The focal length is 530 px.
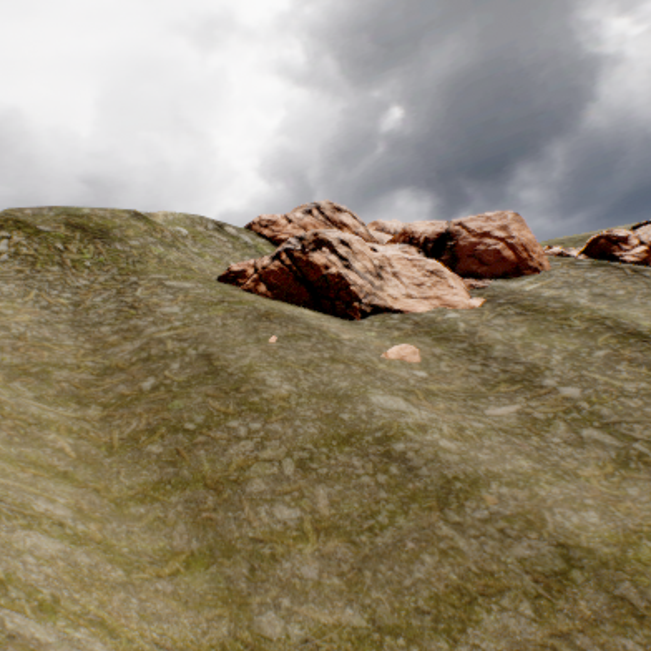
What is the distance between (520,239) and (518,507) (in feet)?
96.0

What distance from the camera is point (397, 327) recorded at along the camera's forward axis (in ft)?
109

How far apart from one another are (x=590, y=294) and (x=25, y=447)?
109ft

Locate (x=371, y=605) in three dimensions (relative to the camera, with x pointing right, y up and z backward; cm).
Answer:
(108, -698, -1409)

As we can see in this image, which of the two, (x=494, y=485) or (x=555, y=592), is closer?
(x=555, y=592)

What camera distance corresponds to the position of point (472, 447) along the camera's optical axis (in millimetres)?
20449

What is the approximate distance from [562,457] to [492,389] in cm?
532

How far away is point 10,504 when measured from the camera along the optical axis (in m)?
13.5

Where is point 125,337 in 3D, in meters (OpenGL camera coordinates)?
(-11.22, -0.65, -28.96)

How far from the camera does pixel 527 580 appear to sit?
588 inches

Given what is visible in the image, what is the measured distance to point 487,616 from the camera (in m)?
14.0

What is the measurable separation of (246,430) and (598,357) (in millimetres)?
18071

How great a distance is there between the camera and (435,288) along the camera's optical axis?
125 ft

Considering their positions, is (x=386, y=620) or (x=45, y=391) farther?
(x=45, y=391)

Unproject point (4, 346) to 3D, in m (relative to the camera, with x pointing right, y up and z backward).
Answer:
(-16.15, -1.02, -25.56)

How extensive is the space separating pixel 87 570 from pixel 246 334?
56.8 ft

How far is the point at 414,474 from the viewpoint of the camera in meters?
18.5

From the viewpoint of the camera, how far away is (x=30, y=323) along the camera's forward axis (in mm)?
29259

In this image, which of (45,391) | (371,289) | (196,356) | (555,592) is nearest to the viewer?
(555,592)

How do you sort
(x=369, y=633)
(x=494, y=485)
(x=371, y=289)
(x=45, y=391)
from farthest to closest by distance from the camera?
(x=371, y=289), (x=45, y=391), (x=494, y=485), (x=369, y=633)

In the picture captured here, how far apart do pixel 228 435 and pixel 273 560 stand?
605cm

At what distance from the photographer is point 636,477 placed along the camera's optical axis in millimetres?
19777
